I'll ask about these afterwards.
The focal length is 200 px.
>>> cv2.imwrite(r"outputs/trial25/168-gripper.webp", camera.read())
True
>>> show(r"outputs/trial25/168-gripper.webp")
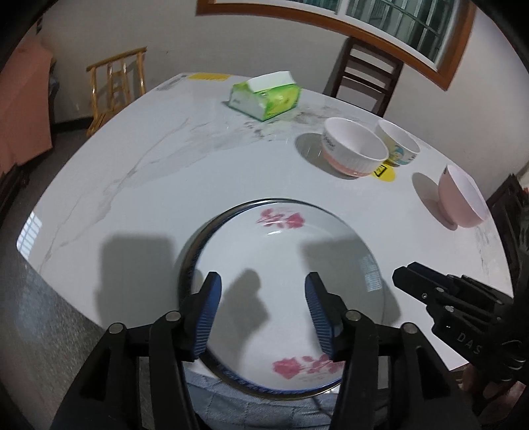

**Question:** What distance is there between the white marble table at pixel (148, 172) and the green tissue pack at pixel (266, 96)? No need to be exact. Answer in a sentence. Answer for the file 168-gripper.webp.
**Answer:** The actual distance between the white marble table at pixel (148, 172) and the green tissue pack at pixel (266, 96) is close to 253 millimeters.

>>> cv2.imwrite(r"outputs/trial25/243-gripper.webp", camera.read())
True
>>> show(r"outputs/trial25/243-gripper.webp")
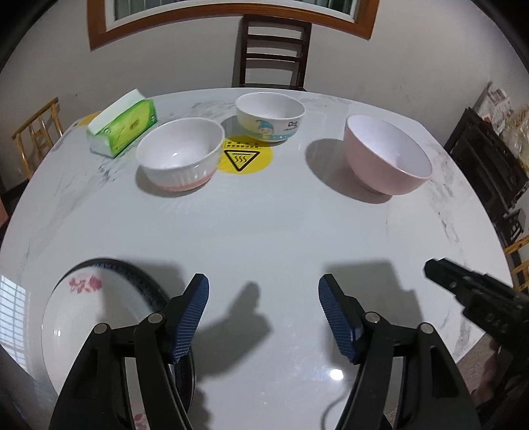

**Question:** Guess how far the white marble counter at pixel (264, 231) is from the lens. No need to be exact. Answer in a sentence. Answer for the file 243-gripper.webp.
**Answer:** Measured from the camera, the white marble counter at pixel (264, 231) is 229 millimeters away.

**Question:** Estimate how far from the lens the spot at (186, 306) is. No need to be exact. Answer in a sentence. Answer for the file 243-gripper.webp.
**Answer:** The spot at (186, 306) lies at roughly 82 millimeters from the camera.

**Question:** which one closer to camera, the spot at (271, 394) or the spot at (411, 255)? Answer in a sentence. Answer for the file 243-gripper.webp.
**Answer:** Of the spot at (411, 255) and the spot at (271, 394), the one nearer the lens is the spot at (271, 394).

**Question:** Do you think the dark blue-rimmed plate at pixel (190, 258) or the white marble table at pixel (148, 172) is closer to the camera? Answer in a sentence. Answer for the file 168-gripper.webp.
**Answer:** Out of the dark blue-rimmed plate at pixel (190, 258) and the white marble table at pixel (148, 172), closest to the camera is the dark blue-rimmed plate.

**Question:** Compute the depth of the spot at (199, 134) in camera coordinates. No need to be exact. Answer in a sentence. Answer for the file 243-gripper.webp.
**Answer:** The spot at (199, 134) appears at a camera distance of 262 millimeters.

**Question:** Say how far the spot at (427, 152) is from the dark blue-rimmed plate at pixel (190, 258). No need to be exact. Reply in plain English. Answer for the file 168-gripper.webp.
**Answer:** Straight-line distance, the spot at (427, 152) to the dark blue-rimmed plate at pixel (190, 258): 737 millimeters.

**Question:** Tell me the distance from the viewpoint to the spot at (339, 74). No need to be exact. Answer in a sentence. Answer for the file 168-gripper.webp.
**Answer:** The range from the camera to the spot at (339, 74) is 812 millimeters.

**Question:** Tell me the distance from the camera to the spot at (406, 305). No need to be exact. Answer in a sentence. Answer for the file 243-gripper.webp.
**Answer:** The camera sees the spot at (406, 305) at a depth of 188 millimeters.

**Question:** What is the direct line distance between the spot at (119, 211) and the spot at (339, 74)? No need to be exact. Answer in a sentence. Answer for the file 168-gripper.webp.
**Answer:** The estimated distance from the spot at (339, 74) to the spot at (119, 211) is 1155 millimeters.

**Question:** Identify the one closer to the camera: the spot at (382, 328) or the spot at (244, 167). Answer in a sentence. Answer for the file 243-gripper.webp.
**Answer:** In the depth comparison of the spot at (382, 328) and the spot at (244, 167), the closer one is the spot at (382, 328).

